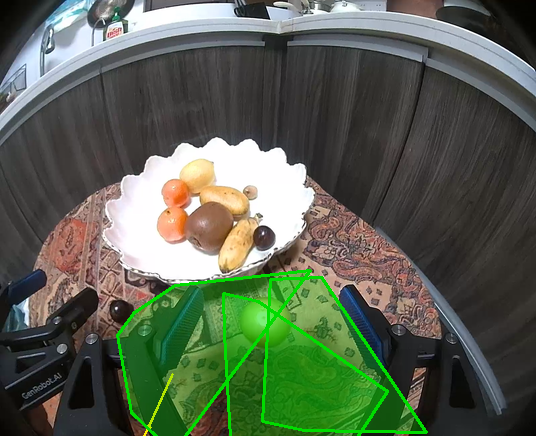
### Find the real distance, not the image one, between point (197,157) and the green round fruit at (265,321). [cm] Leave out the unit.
30

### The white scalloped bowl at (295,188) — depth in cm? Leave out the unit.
28

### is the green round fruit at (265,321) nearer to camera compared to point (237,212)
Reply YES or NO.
YES

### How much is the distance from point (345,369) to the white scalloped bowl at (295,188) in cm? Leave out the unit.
23

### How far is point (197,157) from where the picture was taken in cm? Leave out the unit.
34

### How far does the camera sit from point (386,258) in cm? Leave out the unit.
25

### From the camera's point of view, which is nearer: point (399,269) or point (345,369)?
point (345,369)

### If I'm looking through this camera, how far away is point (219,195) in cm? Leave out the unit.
27

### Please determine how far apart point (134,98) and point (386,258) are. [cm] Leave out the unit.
57

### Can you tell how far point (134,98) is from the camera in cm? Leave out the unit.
31

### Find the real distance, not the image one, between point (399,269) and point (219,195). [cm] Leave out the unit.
26

